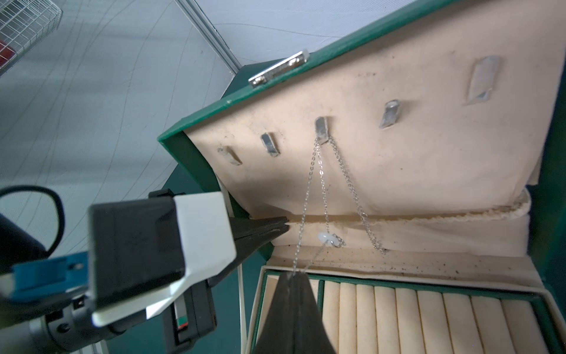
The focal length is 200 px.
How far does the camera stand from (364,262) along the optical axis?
0.620 ft

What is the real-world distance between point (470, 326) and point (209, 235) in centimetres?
18.9

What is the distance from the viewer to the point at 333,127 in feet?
0.415

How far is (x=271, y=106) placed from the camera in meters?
0.129

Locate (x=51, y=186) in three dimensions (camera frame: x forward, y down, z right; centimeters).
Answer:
(43.5, 2.4, -51.5)

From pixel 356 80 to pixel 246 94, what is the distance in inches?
2.39

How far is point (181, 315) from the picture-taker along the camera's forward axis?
0.130m

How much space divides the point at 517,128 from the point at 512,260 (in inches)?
4.12

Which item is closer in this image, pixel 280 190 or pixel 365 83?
pixel 365 83

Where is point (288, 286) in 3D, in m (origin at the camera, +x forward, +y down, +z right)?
(0.084, 0.044, 0.001)

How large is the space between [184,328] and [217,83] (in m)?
0.681

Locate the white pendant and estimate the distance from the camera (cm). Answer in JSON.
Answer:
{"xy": [324, 237], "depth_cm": 20.1}

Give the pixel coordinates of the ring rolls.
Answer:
(428, 318)

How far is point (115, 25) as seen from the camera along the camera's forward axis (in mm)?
462

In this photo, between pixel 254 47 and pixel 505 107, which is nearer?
pixel 505 107

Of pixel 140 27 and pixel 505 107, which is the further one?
pixel 140 27

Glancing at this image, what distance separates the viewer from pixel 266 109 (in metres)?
0.130

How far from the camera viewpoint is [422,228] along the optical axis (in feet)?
0.512

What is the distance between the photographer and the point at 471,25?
3.22 inches
